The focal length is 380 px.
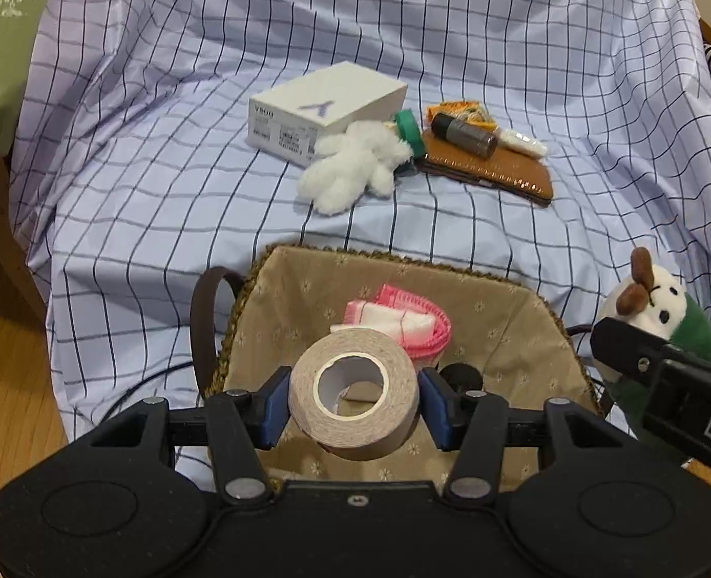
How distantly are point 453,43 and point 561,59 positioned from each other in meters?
0.179

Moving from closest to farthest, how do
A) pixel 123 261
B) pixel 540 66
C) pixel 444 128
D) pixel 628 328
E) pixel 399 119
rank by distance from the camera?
pixel 628 328 → pixel 123 261 → pixel 399 119 → pixel 444 128 → pixel 540 66

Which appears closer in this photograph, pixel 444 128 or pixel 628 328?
pixel 628 328

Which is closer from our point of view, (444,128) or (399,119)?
(399,119)

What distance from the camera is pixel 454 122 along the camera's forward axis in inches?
14.34

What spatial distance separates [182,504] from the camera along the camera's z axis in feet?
0.173

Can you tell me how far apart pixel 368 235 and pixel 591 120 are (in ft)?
1.547

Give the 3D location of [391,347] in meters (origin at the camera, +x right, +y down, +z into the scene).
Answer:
(0.013, 0.021, 0.137)

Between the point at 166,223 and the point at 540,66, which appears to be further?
the point at 540,66

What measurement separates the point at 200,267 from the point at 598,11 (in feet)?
2.231

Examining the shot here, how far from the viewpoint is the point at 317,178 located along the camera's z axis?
293mm

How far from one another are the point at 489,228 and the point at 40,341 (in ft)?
3.700

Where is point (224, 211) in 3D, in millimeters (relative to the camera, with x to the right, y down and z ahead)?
(-110, -64, 303)

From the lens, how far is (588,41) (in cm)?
43.5

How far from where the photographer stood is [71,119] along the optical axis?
316 mm

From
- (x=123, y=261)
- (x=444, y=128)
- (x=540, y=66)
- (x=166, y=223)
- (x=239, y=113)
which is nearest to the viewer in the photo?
(x=123, y=261)

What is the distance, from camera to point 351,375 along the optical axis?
14.2 cm

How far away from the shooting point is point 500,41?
489mm

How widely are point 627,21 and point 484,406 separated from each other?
73.9 centimetres

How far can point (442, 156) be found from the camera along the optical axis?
366 millimetres

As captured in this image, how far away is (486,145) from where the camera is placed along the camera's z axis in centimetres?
35.1

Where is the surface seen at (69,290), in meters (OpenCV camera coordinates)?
(-0.255, 0.002, 0.271)

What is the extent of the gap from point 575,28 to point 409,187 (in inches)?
17.26
